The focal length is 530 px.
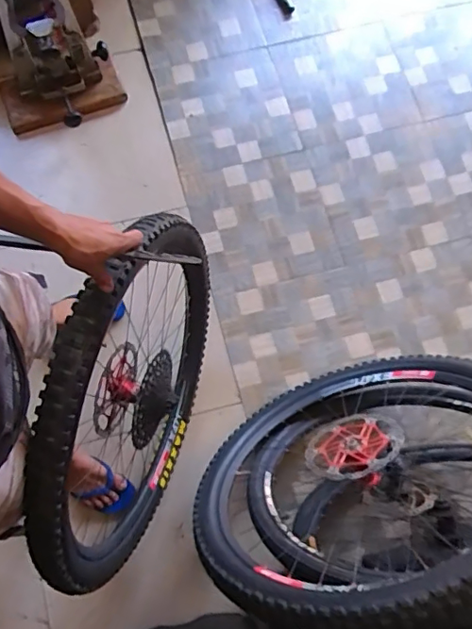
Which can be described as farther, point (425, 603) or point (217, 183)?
point (217, 183)

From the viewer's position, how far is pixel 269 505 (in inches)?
44.49

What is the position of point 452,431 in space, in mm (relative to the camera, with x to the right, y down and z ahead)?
(516, 280, 1322)

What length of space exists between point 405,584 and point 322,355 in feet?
2.551

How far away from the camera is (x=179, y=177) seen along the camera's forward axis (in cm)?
158.0

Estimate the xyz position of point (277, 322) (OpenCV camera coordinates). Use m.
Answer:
(0.112, 0.020, 1.493)

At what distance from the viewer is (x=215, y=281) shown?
1518 millimetres

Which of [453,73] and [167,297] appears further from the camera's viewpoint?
[453,73]

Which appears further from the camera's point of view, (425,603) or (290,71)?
(290,71)

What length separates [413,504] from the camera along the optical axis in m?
1.153

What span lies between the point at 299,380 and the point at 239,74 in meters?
0.991

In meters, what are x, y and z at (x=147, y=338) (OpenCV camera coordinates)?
(-0.176, 0.046, 1.039)

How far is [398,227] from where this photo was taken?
1.605 metres

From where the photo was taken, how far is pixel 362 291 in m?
1.559

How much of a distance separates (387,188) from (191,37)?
81.8 centimetres

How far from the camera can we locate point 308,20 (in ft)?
5.814

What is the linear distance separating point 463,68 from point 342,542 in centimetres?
149.4

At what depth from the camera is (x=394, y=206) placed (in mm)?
1625

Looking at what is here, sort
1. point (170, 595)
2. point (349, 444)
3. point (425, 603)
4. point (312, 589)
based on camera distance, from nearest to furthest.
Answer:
point (425, 603)
point (312, 589)
point (349, 444)
point (170, 595)

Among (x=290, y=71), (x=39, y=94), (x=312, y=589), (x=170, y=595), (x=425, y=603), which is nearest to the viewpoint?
(x=425, y=603)

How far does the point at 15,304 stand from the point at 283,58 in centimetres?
137.7

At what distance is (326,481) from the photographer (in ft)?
4.079

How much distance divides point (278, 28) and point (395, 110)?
0.476 meters
